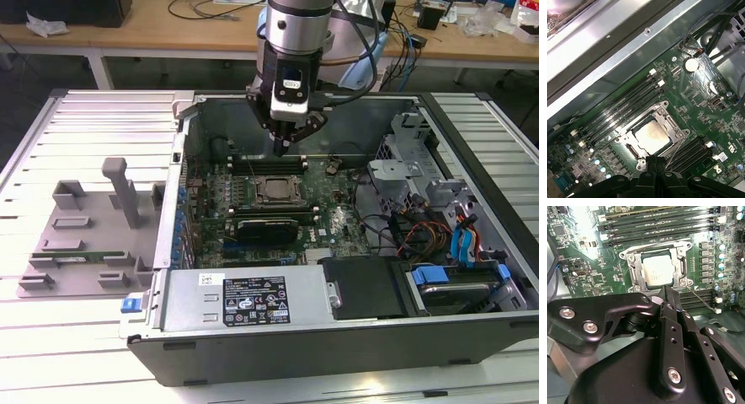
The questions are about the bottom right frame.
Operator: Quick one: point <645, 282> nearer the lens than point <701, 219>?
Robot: No
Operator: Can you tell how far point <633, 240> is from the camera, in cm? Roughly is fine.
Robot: The camera sees point <633, 240> at a depth of 22 cm.
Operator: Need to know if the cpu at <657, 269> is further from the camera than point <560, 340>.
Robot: Yes
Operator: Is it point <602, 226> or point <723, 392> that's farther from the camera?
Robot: Of point <602, 226> and point <723, 392>, the more distant from the viewpoint is point <602, 226>.
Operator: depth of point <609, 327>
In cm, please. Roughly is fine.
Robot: Point <609, 327> appears at a camera distance of 10 cm.
